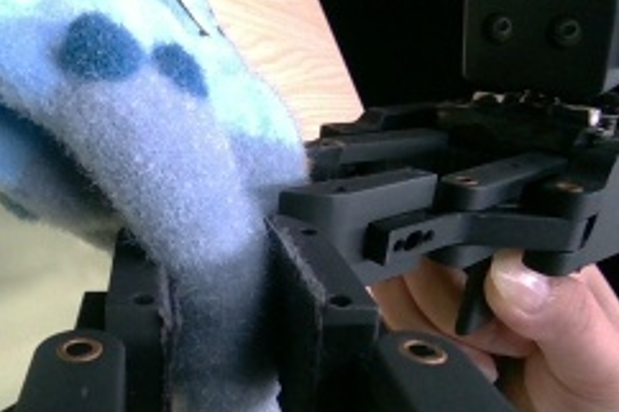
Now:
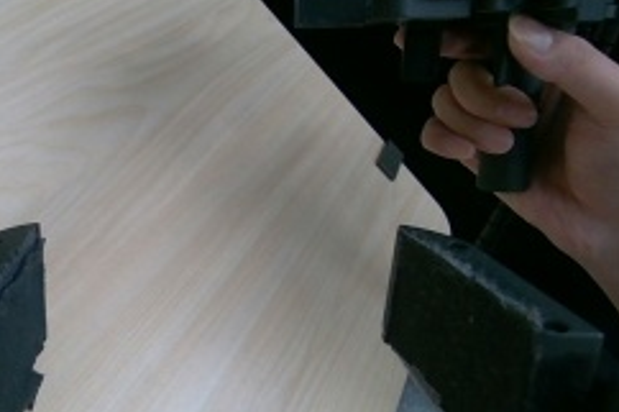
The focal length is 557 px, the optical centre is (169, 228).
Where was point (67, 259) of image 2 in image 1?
hidden
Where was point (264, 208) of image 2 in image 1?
hidden
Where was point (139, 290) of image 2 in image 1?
hidden
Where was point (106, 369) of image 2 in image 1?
hidden
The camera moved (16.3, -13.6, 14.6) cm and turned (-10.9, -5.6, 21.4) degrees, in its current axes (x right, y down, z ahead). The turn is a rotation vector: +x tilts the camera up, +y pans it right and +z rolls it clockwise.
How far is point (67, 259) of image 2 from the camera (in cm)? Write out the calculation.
In image 1: hidden, so can't triangulate
Depth ≈ 25.4 cm
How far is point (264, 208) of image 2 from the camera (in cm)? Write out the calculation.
In image 1: hidden, so can't triangulate
Depth ≈ 35.0 cm
